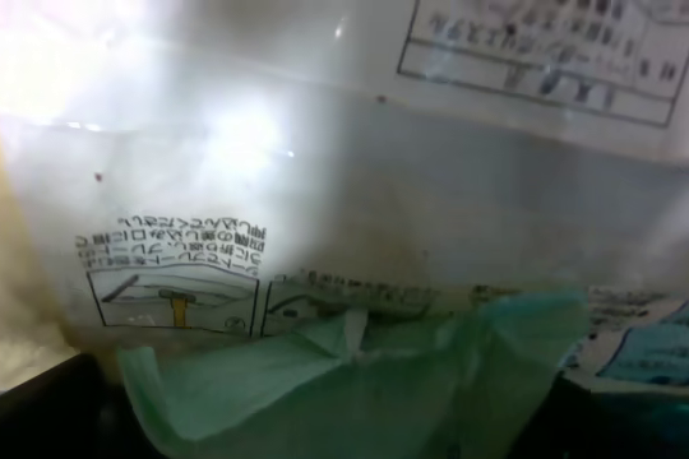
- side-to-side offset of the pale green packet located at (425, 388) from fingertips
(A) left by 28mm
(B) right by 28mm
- (B) right by 28mm
